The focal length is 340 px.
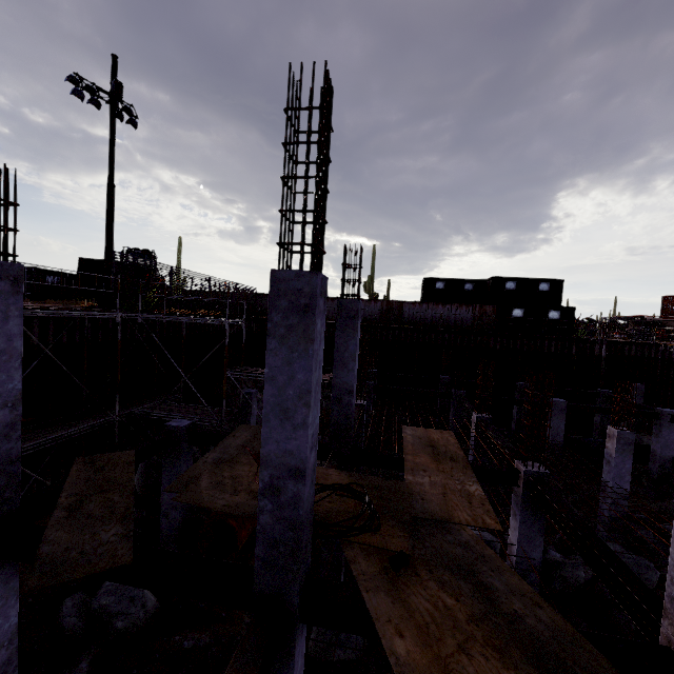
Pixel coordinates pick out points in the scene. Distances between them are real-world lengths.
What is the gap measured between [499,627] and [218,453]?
6.69 meters

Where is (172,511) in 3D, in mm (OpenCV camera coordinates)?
(-4959, 5245, 10141)

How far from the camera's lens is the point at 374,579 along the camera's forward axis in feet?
15.3

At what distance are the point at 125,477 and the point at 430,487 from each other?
6478 mm

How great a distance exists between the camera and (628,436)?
12500mm

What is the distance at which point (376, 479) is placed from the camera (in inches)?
296

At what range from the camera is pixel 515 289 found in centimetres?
3114

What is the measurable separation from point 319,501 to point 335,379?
3.37m

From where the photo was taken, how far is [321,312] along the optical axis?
4371 millimetres

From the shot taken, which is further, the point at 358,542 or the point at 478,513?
the point at 478,513

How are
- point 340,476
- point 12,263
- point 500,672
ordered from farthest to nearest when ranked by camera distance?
point 340,476
point 12,263
point 500,672

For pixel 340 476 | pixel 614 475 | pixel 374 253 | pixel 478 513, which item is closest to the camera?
pixel 478 513

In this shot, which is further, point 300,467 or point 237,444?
point 237,444

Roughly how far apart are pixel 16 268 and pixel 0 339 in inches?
45.1

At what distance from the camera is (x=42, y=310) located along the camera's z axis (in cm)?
1023

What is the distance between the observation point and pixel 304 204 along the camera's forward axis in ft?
13.4

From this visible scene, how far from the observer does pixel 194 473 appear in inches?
291

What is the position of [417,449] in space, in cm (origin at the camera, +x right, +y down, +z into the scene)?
(230, 321, 964)

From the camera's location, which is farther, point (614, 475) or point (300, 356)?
point (614, 475)

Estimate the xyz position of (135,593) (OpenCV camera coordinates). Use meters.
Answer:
(-4.60, 5.85, 7.68)

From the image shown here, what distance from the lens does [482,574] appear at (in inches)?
193

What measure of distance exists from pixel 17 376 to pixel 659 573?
1748cm

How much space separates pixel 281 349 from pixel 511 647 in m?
4.29
